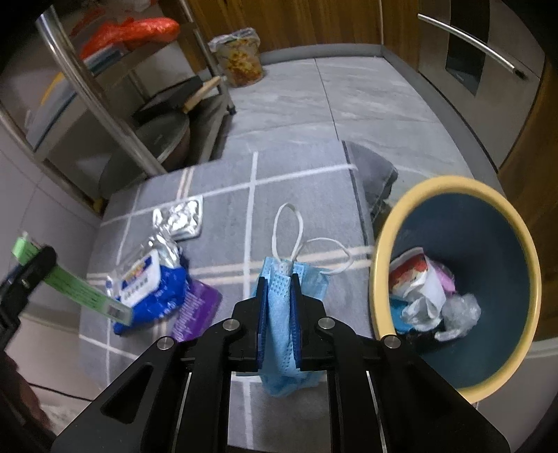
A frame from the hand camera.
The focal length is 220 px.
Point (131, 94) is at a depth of 61.5cm.
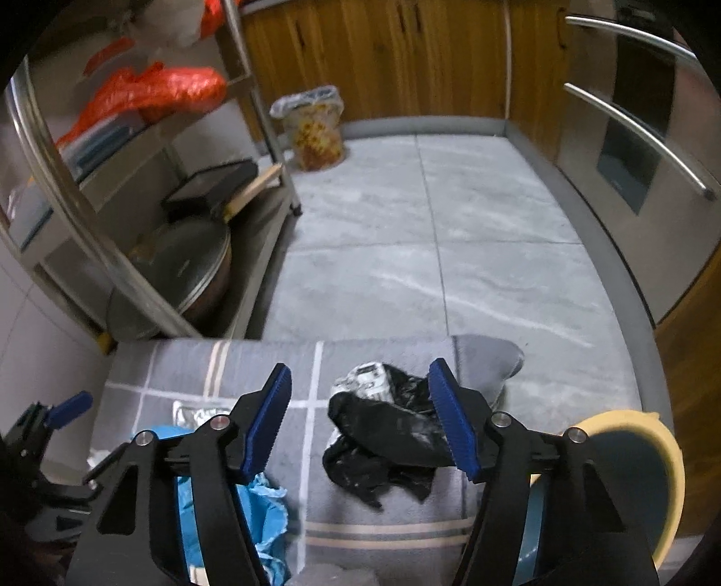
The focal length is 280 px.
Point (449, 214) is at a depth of 72.7cm.
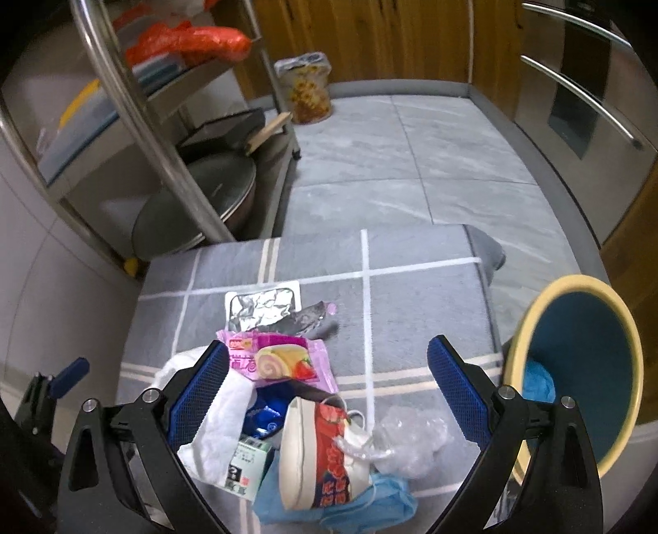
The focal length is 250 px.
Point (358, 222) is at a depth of 63.7cm.
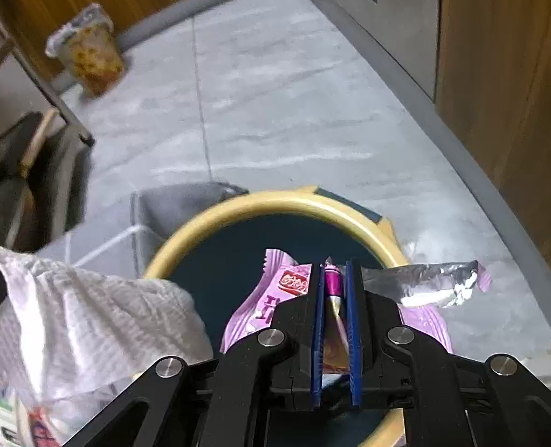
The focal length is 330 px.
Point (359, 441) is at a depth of 22.2cm.
